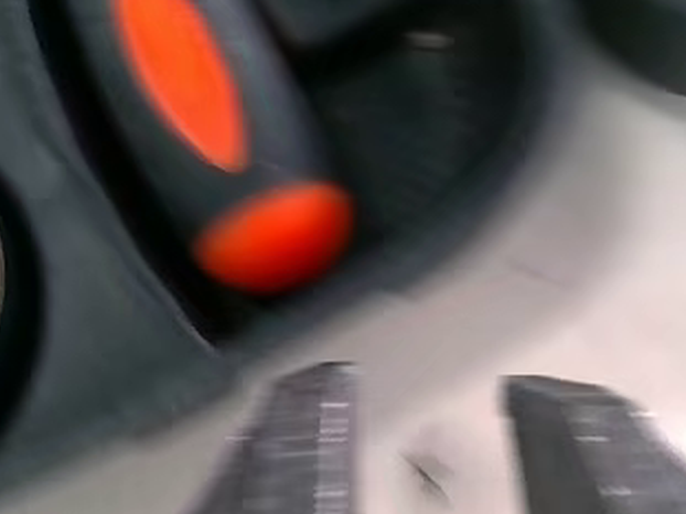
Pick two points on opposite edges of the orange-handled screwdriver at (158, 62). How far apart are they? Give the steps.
Physical size ≈ 2.3 cm
Edge pixels: (103, 90), (255, 14)
Apparent size = sqrt((255 - 103)^2 + (90 - 14)^2) = 170 px
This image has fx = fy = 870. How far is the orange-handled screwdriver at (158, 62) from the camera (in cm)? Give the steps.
Distance from the camera = focal length * physical size / apparent size = 870 * 2.3 / 170 = 11.8 cm
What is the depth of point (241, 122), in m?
0.11
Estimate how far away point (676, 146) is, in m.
0.14
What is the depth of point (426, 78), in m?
0.13
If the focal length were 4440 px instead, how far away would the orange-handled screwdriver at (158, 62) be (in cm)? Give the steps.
Distance from the camera = focal length * physical size / apparent size = 4440 * 2.3 / 170 = 60.1 cm
